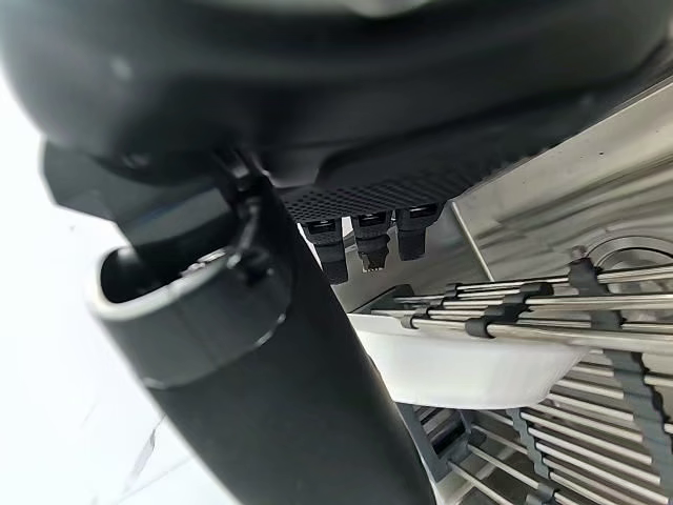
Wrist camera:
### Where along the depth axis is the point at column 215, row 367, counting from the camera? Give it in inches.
2.1

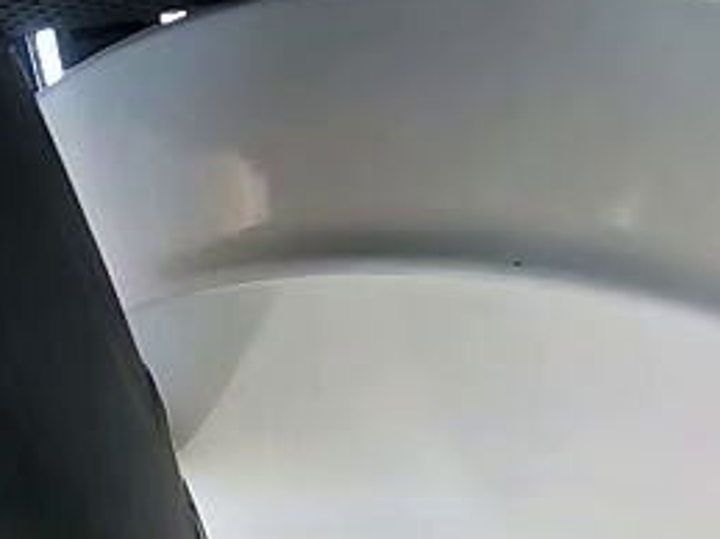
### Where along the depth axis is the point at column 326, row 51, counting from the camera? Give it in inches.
4.3

